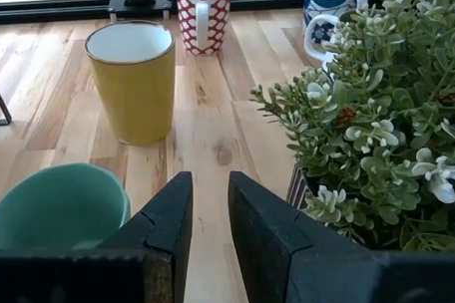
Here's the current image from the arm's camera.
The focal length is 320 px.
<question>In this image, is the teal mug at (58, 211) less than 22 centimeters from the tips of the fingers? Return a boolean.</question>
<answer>True</answer>
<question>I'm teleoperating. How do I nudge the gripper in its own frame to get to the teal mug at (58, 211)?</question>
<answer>Left by 10.6 centimeters; down by 8.5 centimeters; forward by 11.0 centimeters</answer>
